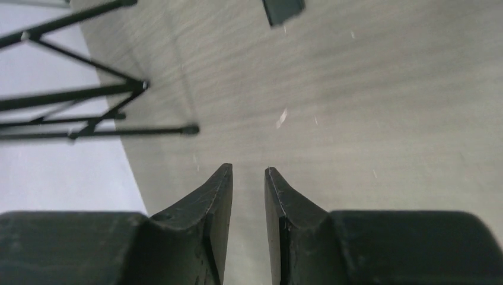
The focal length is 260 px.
Would a 20 inches advance of the TCP along its approach vector fall short of the stand at pixel x=133, y=86? Yes or no? -> no
Would a 4 inches advance of the TCP along its approach vector fall short of the dark rod at pixel x=37, y=31? Yes or no? -> yes
Need to know: does aligning with the stand at pixel x=133, y=86 require a leftward move of the jaws? Yes or no? -> yes
Before grasping the dark rod at pixel x=37, y=31, should you move the gripper right? Yes or no? -> no
